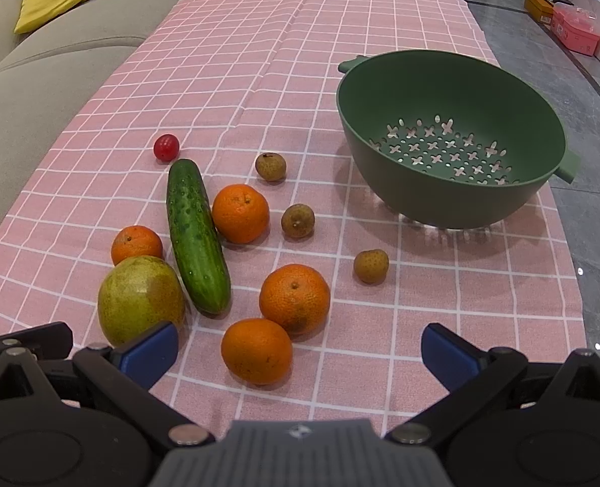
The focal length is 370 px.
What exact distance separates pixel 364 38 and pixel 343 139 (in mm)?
272

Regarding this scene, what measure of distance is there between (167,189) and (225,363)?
17.2 cm

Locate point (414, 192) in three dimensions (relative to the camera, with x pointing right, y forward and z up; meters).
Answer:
(0.079, 0.251, 0.035)

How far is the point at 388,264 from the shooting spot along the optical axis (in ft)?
0.89

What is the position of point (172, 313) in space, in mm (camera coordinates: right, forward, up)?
(-83, 236, -46)

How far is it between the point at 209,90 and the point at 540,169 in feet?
1.32

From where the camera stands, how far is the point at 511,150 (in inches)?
12.87

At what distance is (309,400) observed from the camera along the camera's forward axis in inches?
9.21

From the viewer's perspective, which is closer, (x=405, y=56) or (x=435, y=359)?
(x=435, y=359)

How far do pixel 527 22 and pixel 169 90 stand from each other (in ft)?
6.91

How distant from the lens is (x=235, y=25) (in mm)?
611

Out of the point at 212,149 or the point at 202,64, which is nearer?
the point at 212,149

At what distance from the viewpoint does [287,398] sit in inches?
9.29

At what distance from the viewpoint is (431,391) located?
228mm

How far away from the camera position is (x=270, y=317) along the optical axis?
0.794 ft

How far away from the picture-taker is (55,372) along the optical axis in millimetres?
76

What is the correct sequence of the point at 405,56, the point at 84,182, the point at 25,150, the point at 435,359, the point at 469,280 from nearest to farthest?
the point at 435,359, the point at 469,280, the point at 405,56, the point at 84,182, the point at 25,150

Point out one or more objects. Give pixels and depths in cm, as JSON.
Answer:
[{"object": "green colander", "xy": [449, 193], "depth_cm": 23.5}, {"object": "cherry tomato", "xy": [166, 146], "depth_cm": 37.2}]
